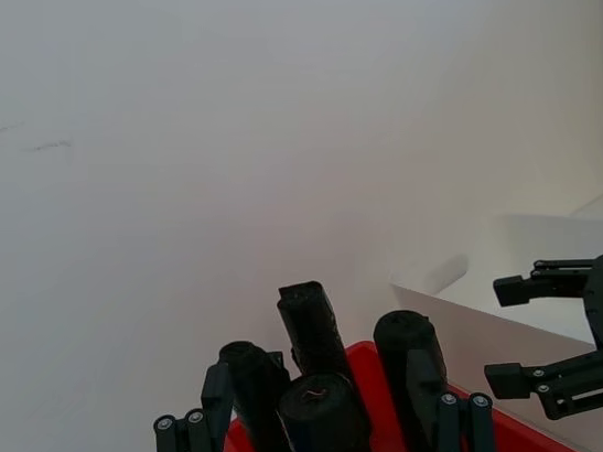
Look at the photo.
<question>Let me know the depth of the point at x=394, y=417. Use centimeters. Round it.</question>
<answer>Approx. 42 cm</answer>
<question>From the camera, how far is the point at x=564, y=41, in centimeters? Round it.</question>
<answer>Approx. 70 cm</answer>
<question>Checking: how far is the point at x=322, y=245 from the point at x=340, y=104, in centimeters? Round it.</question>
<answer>Approx. 17 cm</answer>
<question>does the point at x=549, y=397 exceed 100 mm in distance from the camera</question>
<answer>Yes</answer>
